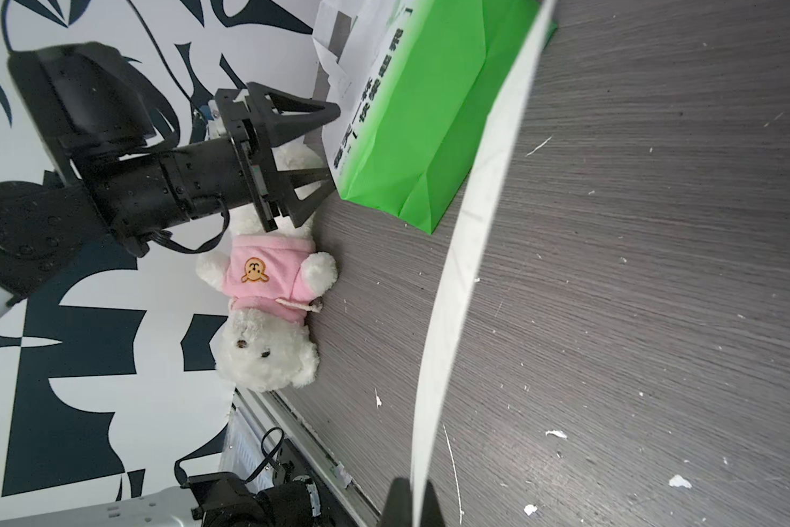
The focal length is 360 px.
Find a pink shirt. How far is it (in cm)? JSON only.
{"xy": [261, 278], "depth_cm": 47.3}
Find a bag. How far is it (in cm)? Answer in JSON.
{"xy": [417, 73], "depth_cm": 26.3}
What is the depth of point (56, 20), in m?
0.427
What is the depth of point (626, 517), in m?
0.231
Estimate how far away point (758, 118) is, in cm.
20.3
